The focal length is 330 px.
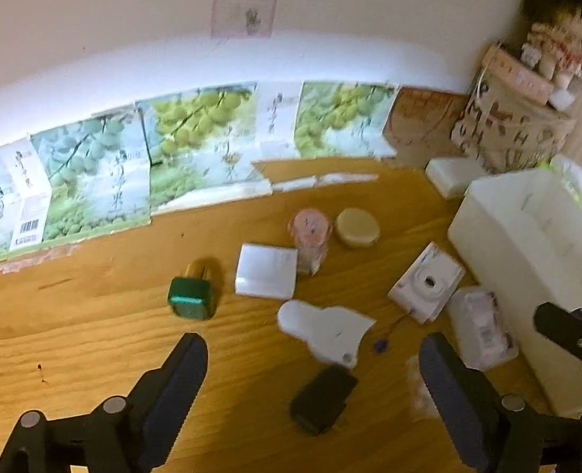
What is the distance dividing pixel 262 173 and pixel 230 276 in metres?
0.16

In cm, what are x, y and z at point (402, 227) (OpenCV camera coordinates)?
(13.9, -1.2, 39.2)

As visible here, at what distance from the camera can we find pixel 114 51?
0.28 m

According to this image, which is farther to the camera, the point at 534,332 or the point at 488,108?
the point at 488,108

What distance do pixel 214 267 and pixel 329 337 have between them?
137 millimetres

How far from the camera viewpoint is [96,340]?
0.855 feet

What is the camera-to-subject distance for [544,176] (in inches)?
15.88

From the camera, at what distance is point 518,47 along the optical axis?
399 millimetres

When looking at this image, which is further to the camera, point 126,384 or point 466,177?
point 466,177

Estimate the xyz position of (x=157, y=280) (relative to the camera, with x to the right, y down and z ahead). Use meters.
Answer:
(-0.137, 0.044, 0.310)

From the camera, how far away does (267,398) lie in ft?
0.83

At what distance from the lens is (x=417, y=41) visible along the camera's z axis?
1.242 ft

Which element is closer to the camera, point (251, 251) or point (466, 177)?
point (251, 251)

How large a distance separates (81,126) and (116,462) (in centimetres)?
39.4

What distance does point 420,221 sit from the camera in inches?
15.89

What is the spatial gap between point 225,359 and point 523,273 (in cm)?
31.1

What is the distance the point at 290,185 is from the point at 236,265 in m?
0.14

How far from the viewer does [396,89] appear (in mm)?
437

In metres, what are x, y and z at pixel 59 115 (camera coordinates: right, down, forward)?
(-0.283, -0.149, 0.301)

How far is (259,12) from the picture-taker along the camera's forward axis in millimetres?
303

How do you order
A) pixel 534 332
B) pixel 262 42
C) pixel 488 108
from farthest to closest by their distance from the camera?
pixel 488 108 → pixel 262 42 → pixel 534 332

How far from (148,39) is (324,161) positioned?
0.945 ft

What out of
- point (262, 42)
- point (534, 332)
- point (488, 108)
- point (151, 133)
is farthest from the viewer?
point (488, 108)
